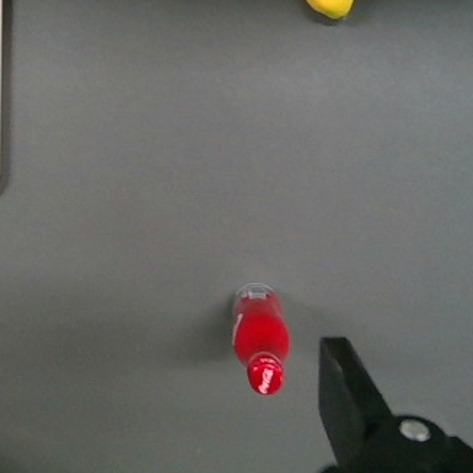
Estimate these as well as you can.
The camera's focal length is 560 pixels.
The separation between the fingertips and the coke bottle measures 35.9 cm.
